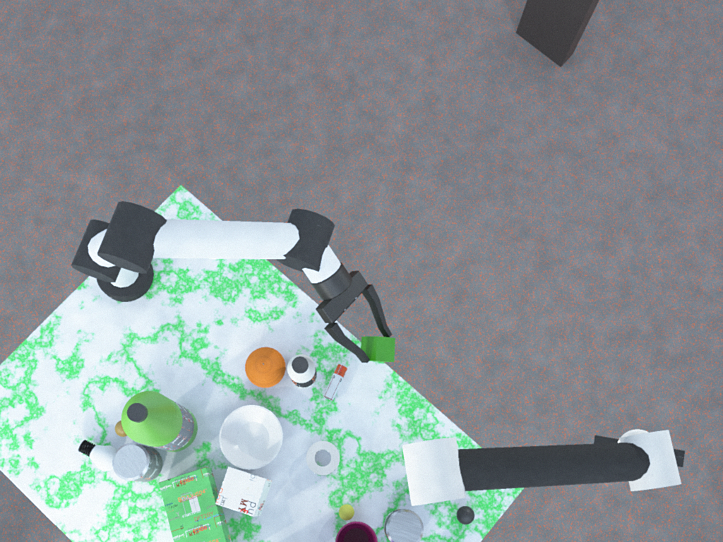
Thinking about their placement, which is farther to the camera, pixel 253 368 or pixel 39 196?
pixel 39 196

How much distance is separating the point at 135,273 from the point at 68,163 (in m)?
1.246

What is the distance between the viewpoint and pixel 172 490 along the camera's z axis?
1.585 meters

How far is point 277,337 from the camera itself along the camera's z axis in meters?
1.728

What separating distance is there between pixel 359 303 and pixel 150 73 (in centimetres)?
104.3

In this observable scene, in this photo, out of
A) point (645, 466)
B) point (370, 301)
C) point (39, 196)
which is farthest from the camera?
point (39, 196)

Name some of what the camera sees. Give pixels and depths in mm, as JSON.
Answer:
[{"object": "block", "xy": [378, 348], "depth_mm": 1611}, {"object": "battery", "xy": [335, 382], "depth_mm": 1685}]

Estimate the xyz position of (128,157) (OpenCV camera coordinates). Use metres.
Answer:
(-0.752, -0.367, 2.798)

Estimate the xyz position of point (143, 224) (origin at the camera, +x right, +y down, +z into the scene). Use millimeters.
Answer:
(-342, -73, 1362)

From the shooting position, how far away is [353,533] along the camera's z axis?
64.12 inches

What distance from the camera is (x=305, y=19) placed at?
293.4cm

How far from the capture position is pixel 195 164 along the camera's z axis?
279.3 cm

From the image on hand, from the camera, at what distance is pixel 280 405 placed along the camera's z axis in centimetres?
169.3

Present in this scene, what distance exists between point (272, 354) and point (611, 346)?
1.370 metres

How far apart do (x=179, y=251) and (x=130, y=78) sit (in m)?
1.649

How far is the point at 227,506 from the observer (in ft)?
5.018

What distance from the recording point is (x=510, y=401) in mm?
2606

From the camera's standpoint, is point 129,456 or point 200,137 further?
point 200,137
